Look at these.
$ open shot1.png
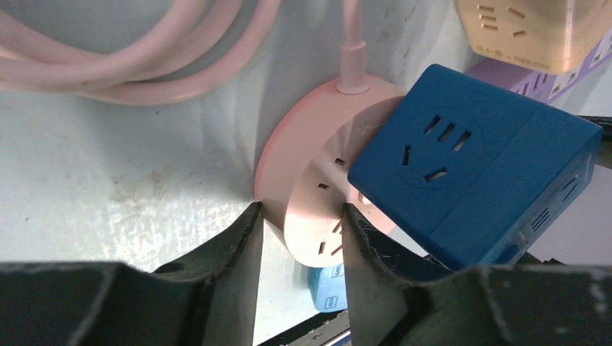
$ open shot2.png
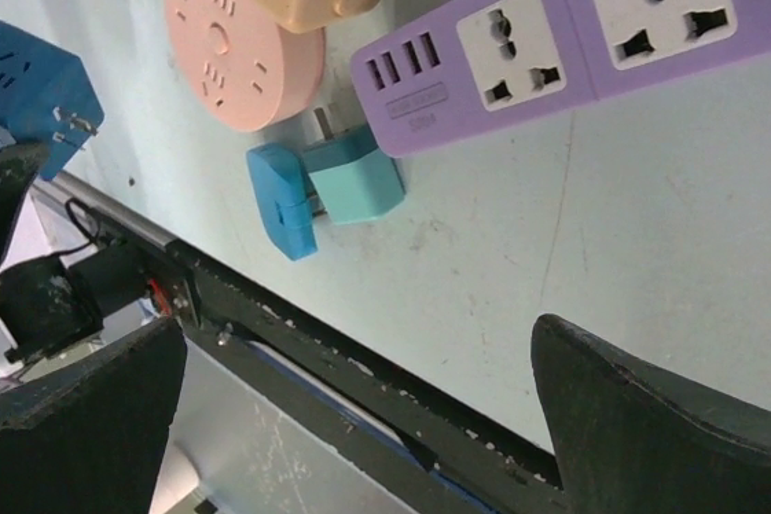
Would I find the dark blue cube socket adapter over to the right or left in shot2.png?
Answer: left
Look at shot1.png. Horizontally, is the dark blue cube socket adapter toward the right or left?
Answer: right
